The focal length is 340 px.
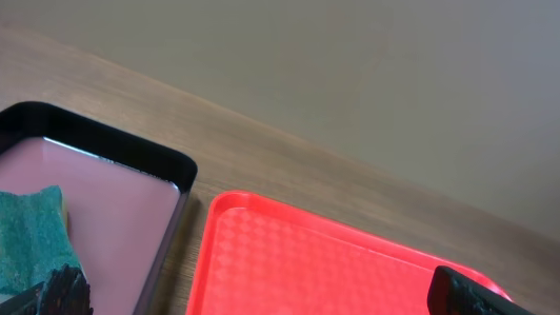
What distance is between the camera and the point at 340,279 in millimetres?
367

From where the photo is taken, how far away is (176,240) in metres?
0.315

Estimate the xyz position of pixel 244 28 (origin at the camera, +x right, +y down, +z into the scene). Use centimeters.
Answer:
(-5.7, -20.5, 54.7)

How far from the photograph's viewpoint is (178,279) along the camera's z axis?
28.1cm

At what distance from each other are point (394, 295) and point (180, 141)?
0.324 m

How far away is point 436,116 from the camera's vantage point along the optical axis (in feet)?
2.033

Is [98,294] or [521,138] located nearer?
[98,294]

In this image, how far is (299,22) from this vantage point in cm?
54.1

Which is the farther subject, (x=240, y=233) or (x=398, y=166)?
(x=398, y=166)

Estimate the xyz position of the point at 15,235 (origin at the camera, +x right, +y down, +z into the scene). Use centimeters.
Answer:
(-18.2, 5.4, 22.1)

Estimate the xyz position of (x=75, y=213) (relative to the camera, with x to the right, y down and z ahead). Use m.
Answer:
(-0.180, 0.049, 0.287)

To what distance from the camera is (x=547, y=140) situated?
2.104ft

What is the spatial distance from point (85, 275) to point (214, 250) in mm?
113

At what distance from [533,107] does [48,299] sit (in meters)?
0.733

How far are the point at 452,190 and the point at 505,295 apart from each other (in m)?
0.248

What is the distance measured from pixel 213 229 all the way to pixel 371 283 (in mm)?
186

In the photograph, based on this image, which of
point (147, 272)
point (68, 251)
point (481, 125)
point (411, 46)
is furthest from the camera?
point (481, 125)

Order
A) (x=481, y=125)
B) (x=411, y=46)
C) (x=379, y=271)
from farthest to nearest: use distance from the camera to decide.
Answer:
(x=481, y=125), (x=411, y=46), (x=379, y=271)

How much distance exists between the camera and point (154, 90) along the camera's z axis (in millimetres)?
552

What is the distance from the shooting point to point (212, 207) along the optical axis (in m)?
0.353

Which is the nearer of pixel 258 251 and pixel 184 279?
pixel 184 279

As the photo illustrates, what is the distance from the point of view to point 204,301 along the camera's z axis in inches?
10.78

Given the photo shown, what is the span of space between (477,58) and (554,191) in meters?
0.342
